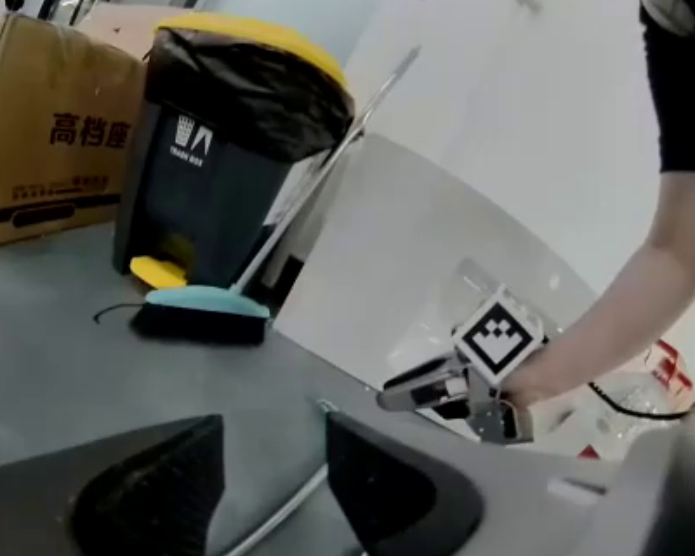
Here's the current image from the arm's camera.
Query: For this photo, is the handle at (271, 522) or the spot at (191, 223) closer to the camera?
Result: handle at (271, 522)
Query: Give an estimate of the distance between the handle at (271, 522) and the spot at (115, 364). (in metres)
Result: 0.327
Query: How far from the camera would you say the spot at (176, 162) is, in metres?
Result: 0.371
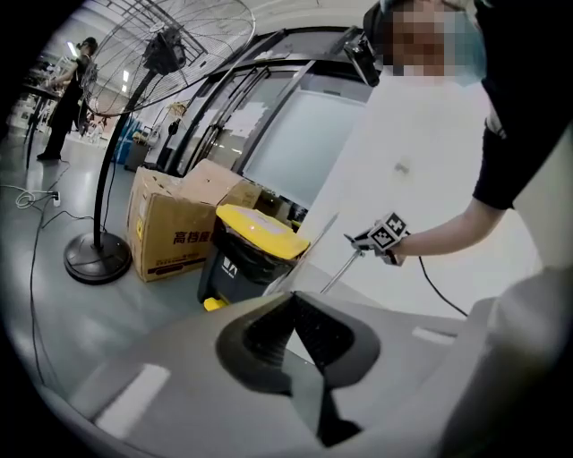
Query: For this photo, is the spot at (251, 179) or the cardboard box at (175, 224) closer to the camera?
Result: cardboard box at (175, 224)
Query: Give an estimate of the distance between the cardboard box at (175, 224) and the spot at (324, 215). (in metres)
Result: 0.760
Query: How far from the camera would you say the spot at (182, 190) is, in metres?
Result: 0.596
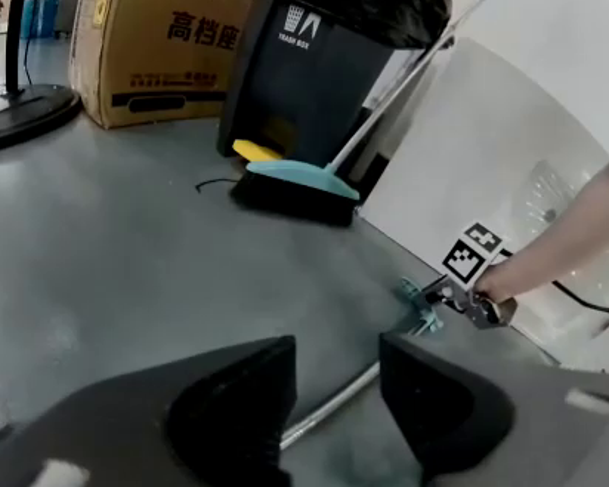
Query: For this photo, is the spot at (509, 136) or the shaft at (339, 398) closer to the camera?
Result: shaft at (339, 398)
Query: Give an estimate of the distance between the shaft at (339, 398) and the spot at (509, 136). (in metres)
Result: 0.563
Query: How far from the camera would you say the spot at (481, 287) is, in metres?
Result: 0.280
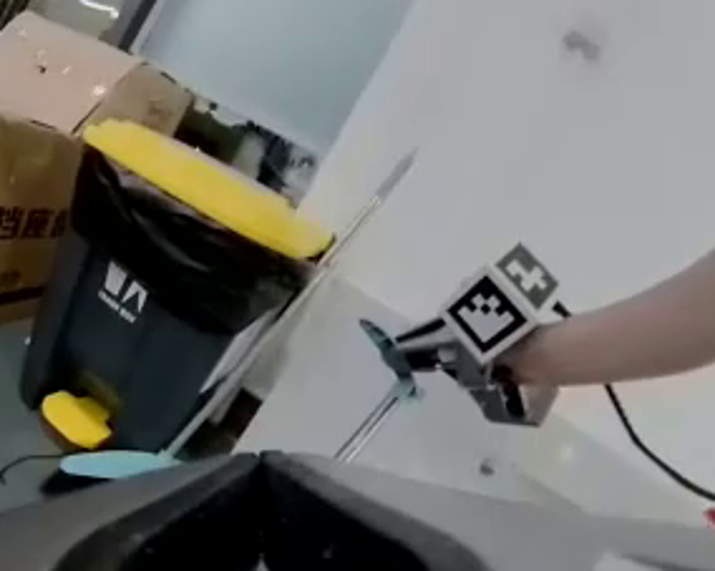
Query: For this photo, is the spot at (190, 325) or the spot at (555, 235) closer to the camera?
Result: spot at (190, 325)
Query: Give an estimate of the distance between the bin at (149, 298) and the spot at (190, 325). (in metres)
Result: 0.070
Query: How far from the camera would you say the bin at (149, 298) is, in metres?
Result: 0.459
